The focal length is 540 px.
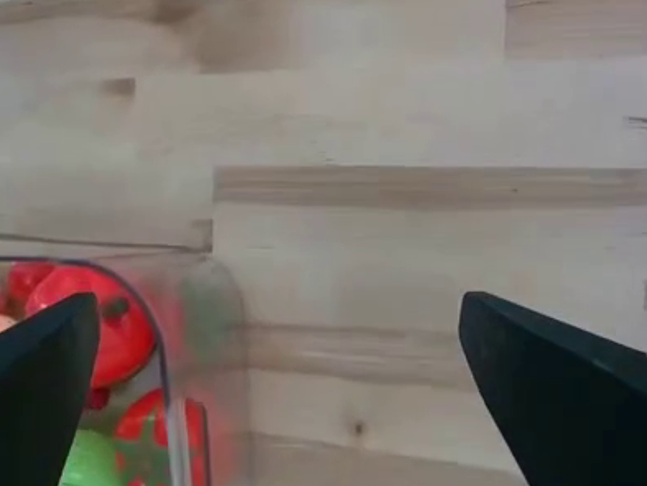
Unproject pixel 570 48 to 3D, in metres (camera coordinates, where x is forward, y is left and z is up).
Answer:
(0.231, -0.099, 0.079)

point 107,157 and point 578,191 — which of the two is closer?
point 578,191

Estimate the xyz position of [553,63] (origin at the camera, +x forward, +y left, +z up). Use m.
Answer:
(0.233, -0.093, 0.074)

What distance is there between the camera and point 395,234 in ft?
0.818

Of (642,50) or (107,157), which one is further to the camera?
(107,157)

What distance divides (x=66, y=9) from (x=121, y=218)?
4.56 inches

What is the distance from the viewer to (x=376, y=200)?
24.9 cm

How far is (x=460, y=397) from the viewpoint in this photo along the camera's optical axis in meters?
0.251

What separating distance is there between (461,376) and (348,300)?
59 millimetres

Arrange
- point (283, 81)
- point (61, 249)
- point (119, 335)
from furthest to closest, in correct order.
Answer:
point (61, 249)
point (283, 81)
point (119, 335)

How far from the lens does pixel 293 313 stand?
0.260m

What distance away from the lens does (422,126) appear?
24.3 centimetres

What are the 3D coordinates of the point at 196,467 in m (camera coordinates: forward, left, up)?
(0.223, 0.053, -0.094)

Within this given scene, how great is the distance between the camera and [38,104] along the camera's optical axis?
0.272 m

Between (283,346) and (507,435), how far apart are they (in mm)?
170

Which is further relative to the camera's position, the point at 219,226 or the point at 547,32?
the point at 219,226

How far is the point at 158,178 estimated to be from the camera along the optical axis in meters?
0.265

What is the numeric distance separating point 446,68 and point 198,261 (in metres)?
0.146

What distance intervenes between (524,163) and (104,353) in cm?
19.6

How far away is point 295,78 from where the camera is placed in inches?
9.83

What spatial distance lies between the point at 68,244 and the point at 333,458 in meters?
0.176

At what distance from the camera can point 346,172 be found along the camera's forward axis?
25.0cm

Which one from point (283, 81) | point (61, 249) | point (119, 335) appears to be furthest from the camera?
point (61, 249)
